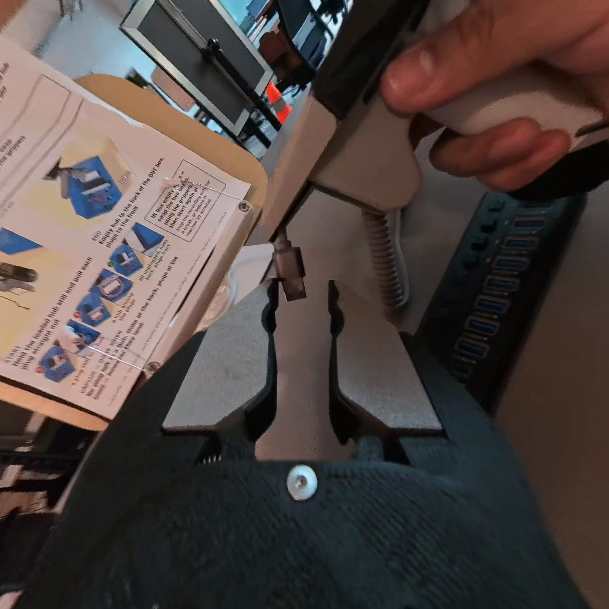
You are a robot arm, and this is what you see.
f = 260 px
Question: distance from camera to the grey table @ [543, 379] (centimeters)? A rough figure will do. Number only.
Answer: 13

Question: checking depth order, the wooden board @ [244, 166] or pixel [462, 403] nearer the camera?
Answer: pixel [462, 403]

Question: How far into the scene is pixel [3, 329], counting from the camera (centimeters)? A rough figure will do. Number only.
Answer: 23

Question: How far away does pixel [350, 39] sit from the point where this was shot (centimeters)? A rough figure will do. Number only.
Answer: 8

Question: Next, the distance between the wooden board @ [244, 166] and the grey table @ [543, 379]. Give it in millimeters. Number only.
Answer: 335

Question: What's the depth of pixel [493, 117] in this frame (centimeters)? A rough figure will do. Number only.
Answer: 11

